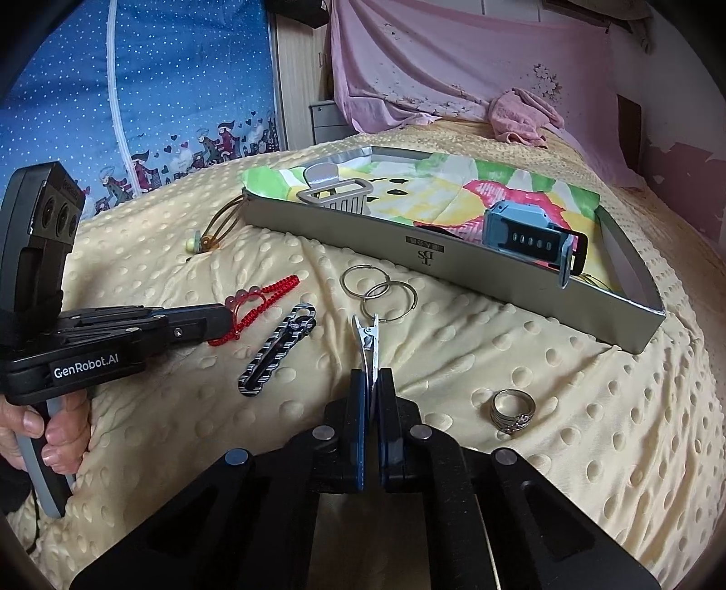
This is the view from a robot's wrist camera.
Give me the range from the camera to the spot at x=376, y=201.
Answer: 10 in
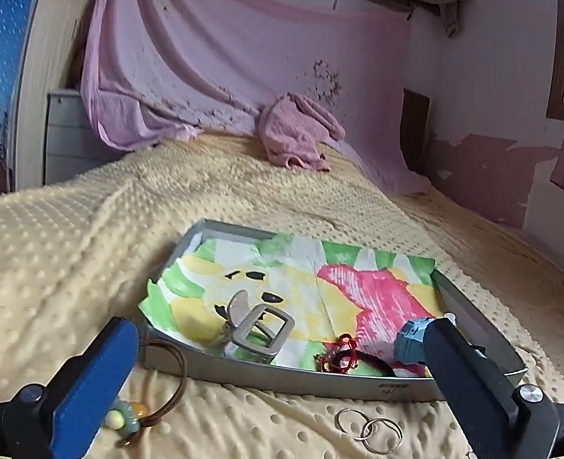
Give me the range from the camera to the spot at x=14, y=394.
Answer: 6 in
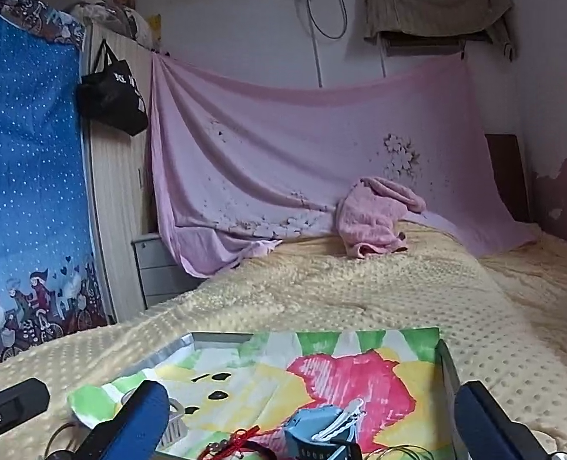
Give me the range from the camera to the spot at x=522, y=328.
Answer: 18 in
